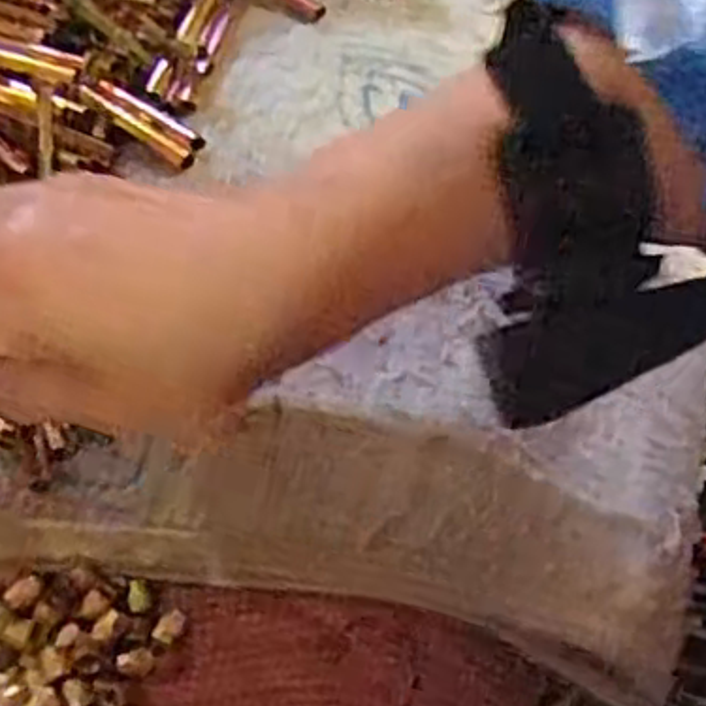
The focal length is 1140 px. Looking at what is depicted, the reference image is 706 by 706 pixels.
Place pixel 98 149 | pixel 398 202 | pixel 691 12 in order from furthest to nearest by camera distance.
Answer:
1. pixel 98 149
2. pixel 398 202
3. pixel 691 12

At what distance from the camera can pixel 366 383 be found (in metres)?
0.354

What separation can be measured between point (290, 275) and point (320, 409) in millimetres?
67

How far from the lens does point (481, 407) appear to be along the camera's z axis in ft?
1.122

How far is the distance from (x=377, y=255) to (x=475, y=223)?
0.085ft

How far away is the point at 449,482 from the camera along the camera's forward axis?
0.326 m

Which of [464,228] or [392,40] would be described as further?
[392,40]

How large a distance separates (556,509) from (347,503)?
0.063 metres

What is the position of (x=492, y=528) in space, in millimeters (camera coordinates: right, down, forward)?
(40, 50, 323)

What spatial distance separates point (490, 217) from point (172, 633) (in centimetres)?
14.2

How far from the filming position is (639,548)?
33.9 centimetres

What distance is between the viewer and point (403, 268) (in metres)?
0.292

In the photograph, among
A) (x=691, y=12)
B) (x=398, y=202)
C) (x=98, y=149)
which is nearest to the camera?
(x=691, y=12)

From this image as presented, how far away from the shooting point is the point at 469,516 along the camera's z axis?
1.055 ft

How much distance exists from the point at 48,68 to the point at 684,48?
26.8 centimetres

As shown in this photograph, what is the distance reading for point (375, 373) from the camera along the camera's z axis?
35.7 centimetres

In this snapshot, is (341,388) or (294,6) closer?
(341,388)

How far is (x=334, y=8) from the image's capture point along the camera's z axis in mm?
461

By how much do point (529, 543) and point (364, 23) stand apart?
0.234 m

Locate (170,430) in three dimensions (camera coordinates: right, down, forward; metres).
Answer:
(-0.049, 0.021, 0.306)

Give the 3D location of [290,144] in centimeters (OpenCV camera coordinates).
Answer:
(-2.2, -7.5, 41.1)

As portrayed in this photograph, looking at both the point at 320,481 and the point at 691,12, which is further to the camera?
the point at 320,481

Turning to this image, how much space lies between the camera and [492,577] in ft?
1.036
